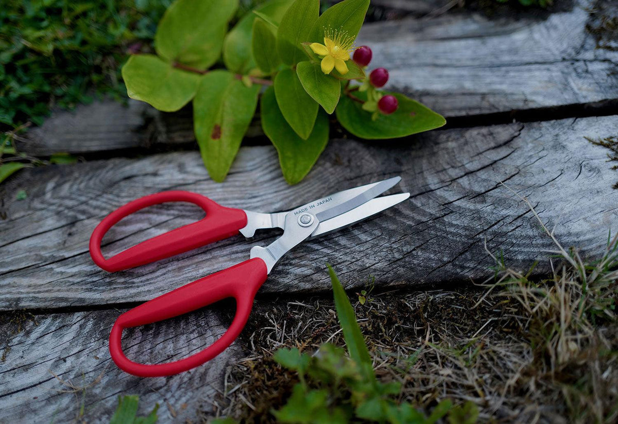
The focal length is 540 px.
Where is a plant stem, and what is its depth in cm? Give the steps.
Pixel: (205, 71)
Opposite edges: (172, 65), (272, 83)
Span in the image = √((272 - 172)² + (83 - 65)²) = 102 px
True span ≈ 6.5 cm
Depth = focal length · true span / span in the image = 540 · 6.5 / 102 = 34.4 cm
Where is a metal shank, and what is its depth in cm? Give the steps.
Pixel: (285, 239)
Opposite edges: (262, 260), (312, 214)
Span in the image = √((312 - 262)² + (260 - 214)²) = 68 px
True span ≈ 3.6 cm
Depth = focal length · true span / span in the image = 540 · 3.6 / 68 = 28.6 cm
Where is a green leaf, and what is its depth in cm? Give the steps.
Pixel: (351, 330)
Opposite edges: (328, 265), (372, 383)
Span in the image = √((372 - 328)² + (383 - 265)²) = 126 px
True span ≈ 6.0 cm
Depth = focal length · true span / span in the image = 540 · 6.0 / 126 = 25.7 cm
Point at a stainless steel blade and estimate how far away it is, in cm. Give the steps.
Pixel: (311, 207)
Opposite edges: (241, 228), (400, 178)
Span in the image = √((400 - 241)² + (228 - 178)²) = 167 px
True span ≈ 9.4 cm
Depth = focal length · true span / span in the image = 540 · 9.4 / 167 = 30.4 cm
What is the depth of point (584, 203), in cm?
30.4
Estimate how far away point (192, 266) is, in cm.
30.6
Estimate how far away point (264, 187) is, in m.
0.329
